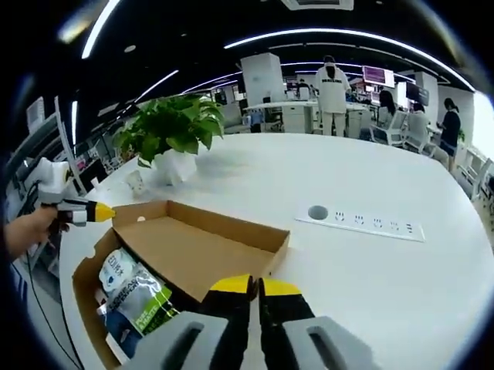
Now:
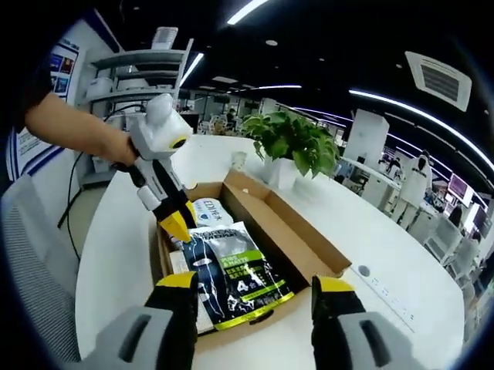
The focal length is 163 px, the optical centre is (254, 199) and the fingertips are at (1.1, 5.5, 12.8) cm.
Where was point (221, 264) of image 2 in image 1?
[138, 328]
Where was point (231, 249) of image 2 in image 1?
[139, 304]
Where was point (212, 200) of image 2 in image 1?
[114, 253]
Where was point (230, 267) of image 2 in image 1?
[146, 327]
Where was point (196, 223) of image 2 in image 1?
[107, 293]
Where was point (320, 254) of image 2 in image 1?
[248, 240]
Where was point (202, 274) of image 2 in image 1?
[130, 348]
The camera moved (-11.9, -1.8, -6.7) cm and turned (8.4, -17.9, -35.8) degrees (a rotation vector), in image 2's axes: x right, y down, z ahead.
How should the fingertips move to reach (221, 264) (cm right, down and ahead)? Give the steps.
Same point in image 1: (138, 328)
Lens distortion: too large to triangulate
Depth by eye ≈ 20.1 cm
Right of the camera ≈ -4.3 cm
Down from the camera ≈ 8.6 cm
Offset = (right, down, depth) - fingertips = (-4.3, 8.6, 20.1) - (1.1, 5.5, 12.8) = (-5.4, 3.1, 7.3) cm
Between the fingers? no
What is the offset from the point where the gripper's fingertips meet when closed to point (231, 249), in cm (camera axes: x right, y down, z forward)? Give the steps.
Same point in image 1: (139, 304)
Lens distortion: too large to triangulate
Depth by eye ≈ 22.9 cm
Right of the camera ≈ -3.4 cm
Down from the camera ≈ 7.3 cm
Offset = (right, down, depth) - fingertips = (-3.4, 7.3, 22.9) - (1.1, 5.5, 12.8) = (-4.5, 1.8, 10.1) cm
Between the fingers? no
